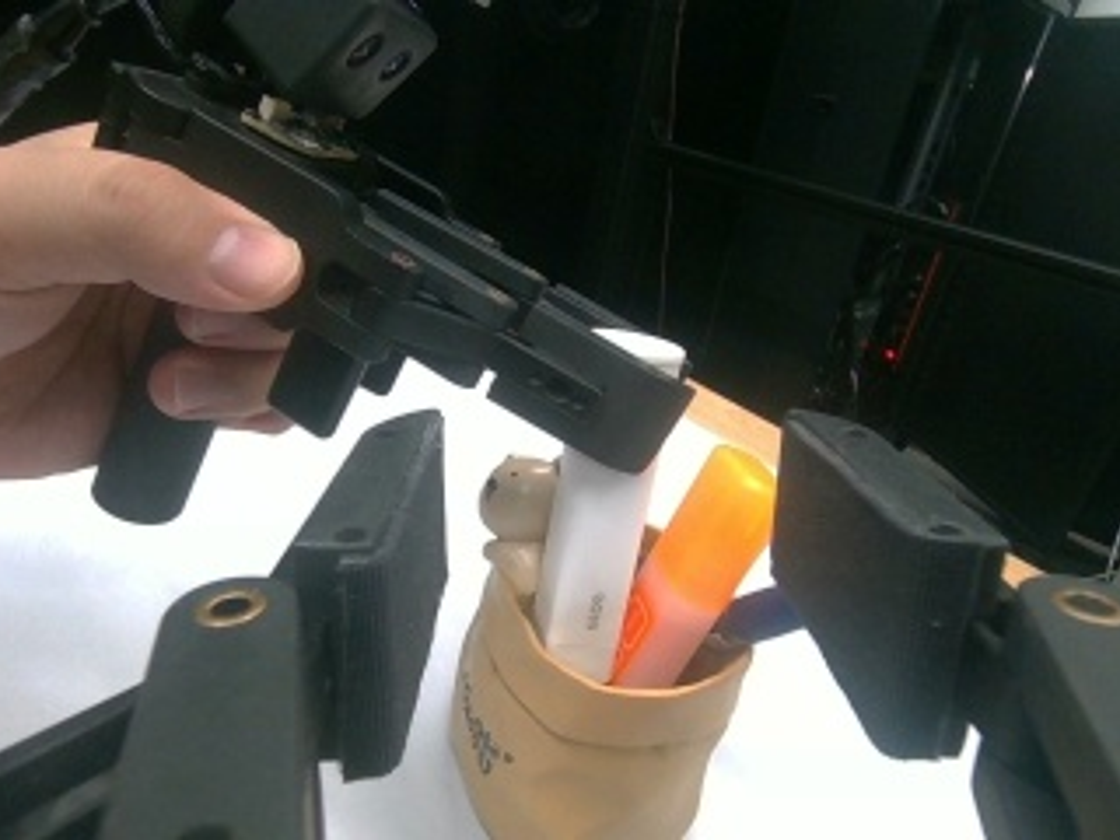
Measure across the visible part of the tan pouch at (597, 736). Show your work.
Real size ≈ 7.2 cm
Edge pixels: (456, 695), (704, 768)
Size in pixels = √((704 − 456)² + (768 − 695)²) = 259 px
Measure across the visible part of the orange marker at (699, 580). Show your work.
Real size ≈ 2.2 cm
Edge pixels: (651, 550), (728, 598)
Size in pixels = √((728 − 651)² + (598 − 550)²) = 91 px
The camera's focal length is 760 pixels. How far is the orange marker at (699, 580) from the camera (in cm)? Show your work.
Depth = focal length × real size ÷ size in pixels = 760 × 2.2 ÷ 91 = 18.4 cm
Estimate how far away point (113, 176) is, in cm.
13.3
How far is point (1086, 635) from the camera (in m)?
0.057
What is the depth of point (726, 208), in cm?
145.6
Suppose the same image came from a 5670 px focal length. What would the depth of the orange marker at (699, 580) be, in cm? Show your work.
Depth = focal length × real size ÷ size in pixels = 5670 × 2.2 ÷ 91 = 137.1 cm
